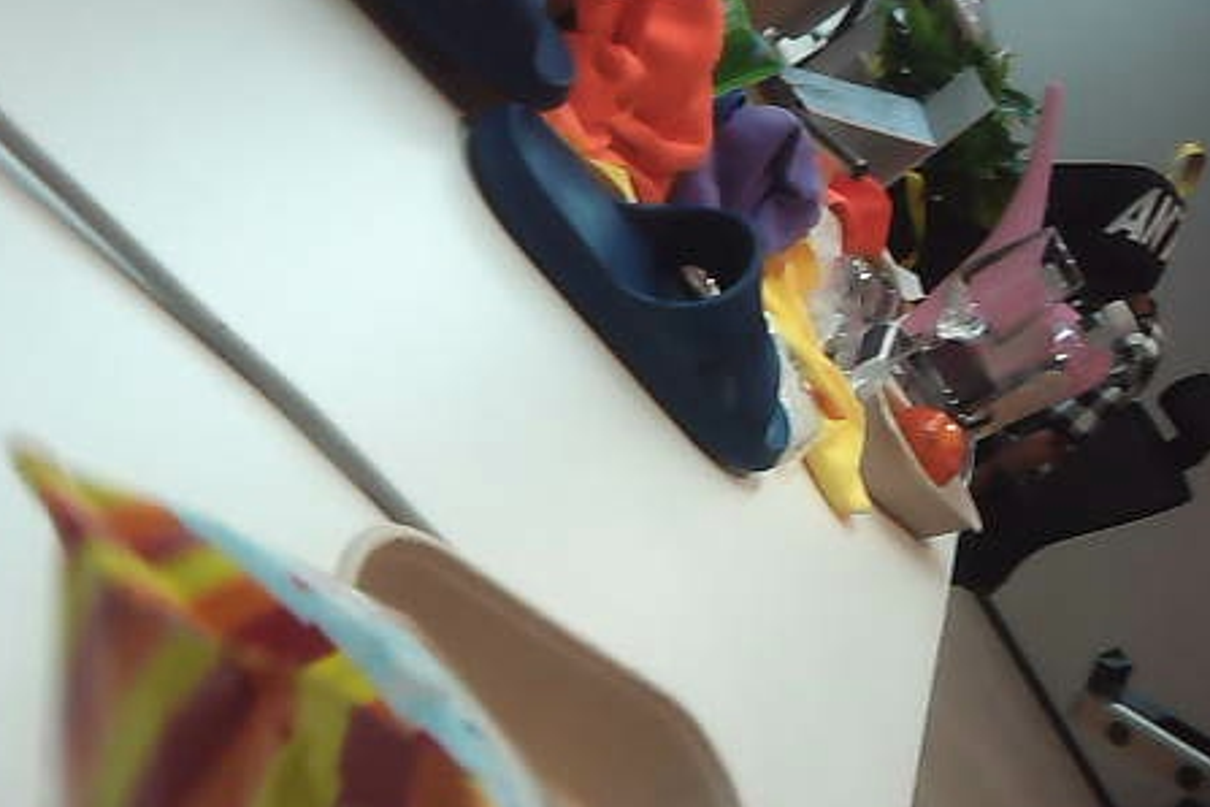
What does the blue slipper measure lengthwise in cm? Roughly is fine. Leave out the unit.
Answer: 23
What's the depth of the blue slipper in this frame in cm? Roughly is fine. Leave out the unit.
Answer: 67
